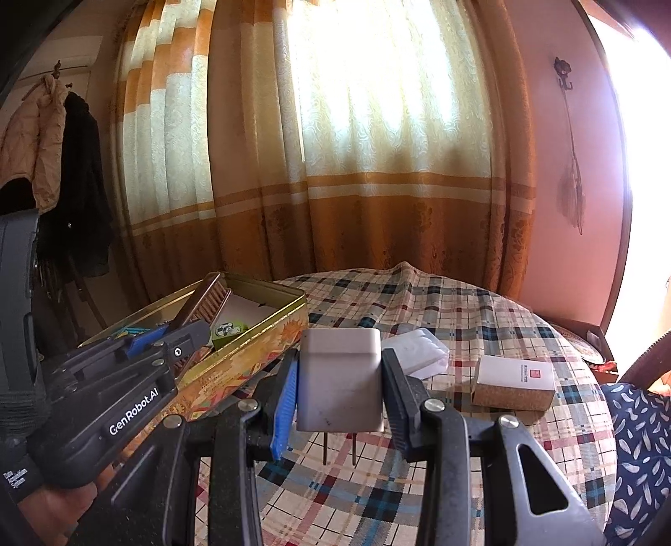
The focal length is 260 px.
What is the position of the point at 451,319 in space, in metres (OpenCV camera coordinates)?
(0.149, 0.039, 0.317)

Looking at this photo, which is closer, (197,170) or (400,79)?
(400,79)

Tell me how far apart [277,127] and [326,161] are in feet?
0.684

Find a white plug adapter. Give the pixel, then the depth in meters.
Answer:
[341, 378], 0.104 meters

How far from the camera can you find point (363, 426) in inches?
3.70

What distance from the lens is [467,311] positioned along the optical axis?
322mm

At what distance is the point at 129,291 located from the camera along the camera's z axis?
1.317 m

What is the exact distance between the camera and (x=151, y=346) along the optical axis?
0.114 m

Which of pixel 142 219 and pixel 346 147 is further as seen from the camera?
pixel 142 219

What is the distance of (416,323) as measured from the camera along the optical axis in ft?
1.046

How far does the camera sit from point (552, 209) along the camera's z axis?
21.62 inches

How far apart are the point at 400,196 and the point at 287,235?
1.221 ft

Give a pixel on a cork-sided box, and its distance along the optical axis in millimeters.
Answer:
(514,382), 169 millimeters

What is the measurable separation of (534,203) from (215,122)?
3.053 feet

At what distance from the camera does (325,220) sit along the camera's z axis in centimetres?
71.8

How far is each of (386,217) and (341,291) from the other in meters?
0.333

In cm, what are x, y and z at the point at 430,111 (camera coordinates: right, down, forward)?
(23.6, -45.5, 51.6)

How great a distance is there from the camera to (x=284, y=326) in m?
0.287

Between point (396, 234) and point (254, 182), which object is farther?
point (254, 182)
